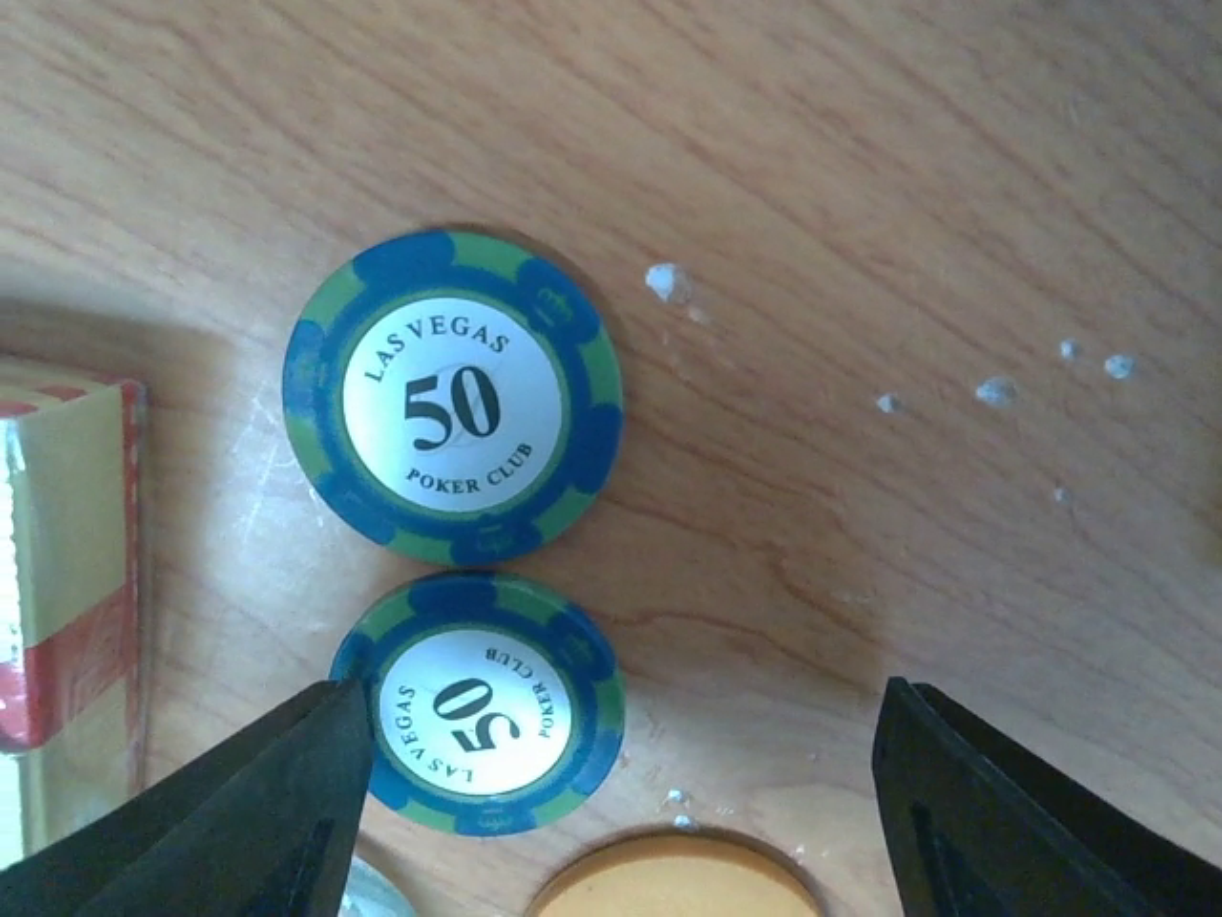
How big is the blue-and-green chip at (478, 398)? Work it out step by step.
Real size ≈ 3.9 cm
Edges: (285, 398), (621, 398)
Size in pixels = 621 - 285 = 336 px
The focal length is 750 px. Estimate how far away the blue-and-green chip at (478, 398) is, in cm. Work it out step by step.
Depth = focal length * real size / size in pixels = 750 * 3.9 / 336 = 8.7 cm
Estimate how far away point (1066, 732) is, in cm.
10.4
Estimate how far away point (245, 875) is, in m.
0.067
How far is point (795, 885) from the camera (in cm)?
11.0
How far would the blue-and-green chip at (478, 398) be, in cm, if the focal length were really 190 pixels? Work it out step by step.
Depth = focal length * real size / size in pixels = 190 * 3.9 / 336 = 2.2 cm
